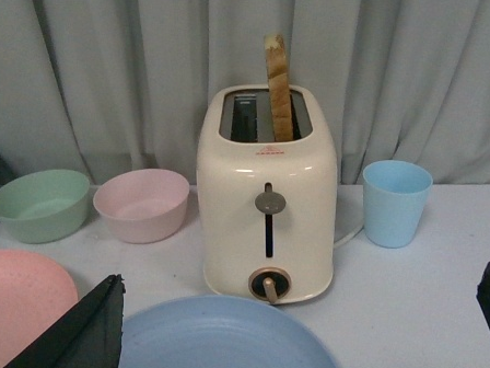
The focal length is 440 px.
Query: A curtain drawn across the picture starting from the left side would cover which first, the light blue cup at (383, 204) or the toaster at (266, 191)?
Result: the toaster
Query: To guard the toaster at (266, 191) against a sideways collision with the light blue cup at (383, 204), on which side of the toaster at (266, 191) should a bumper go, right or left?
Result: right
